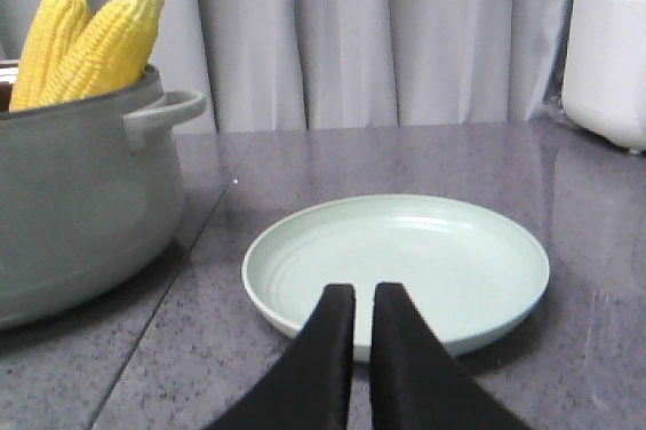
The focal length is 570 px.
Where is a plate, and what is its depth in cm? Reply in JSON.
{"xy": [471, 269], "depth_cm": 39.5}
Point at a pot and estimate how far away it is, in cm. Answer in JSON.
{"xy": [93, 198], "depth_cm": 34.2}
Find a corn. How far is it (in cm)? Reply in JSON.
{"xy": [105, 61], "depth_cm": 37.5}
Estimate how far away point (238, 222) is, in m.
0.50
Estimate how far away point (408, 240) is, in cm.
43.6
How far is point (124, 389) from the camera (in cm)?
30.3
